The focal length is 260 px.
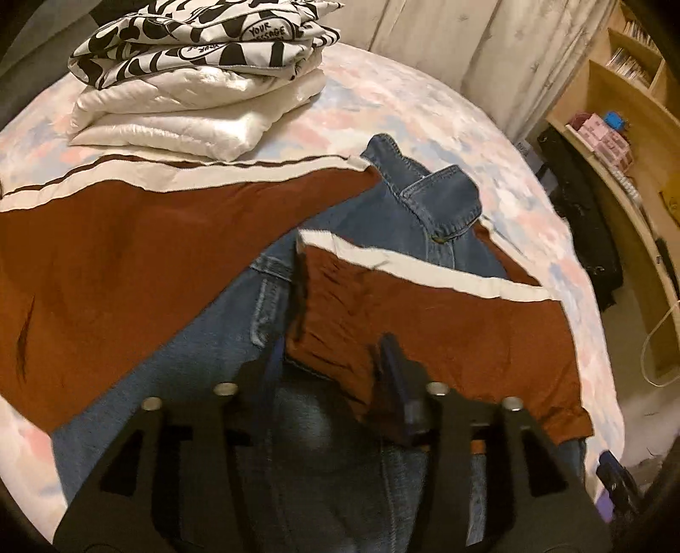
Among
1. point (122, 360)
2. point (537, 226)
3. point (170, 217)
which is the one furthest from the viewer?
point (537, 226)

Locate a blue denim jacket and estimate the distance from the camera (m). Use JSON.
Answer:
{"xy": [425, 212], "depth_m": 0.300}

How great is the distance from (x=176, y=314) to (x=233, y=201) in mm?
110

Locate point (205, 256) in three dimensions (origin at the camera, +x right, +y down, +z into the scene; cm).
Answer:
(-9.7, -1.0, 17.9)

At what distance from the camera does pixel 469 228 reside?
32.3 centimetres

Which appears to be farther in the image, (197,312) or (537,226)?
(537,226)

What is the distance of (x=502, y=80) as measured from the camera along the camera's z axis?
3.108 ft

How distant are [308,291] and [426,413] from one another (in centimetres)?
12.4

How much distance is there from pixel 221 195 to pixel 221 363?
14.6 cm

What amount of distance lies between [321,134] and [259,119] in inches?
3.80

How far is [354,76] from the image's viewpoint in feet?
1.846

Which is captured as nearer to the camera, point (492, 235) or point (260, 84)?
point (260, 84)

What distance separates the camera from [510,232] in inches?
15.35

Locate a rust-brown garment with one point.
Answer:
(106, 264)

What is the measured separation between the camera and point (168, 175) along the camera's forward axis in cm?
21.1

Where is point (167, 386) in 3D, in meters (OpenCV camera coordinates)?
(-0.107, 0.075, 0.130)

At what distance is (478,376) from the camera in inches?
8.03

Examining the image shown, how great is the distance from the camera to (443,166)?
0.418m

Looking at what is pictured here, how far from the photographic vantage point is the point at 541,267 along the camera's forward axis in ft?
1.248
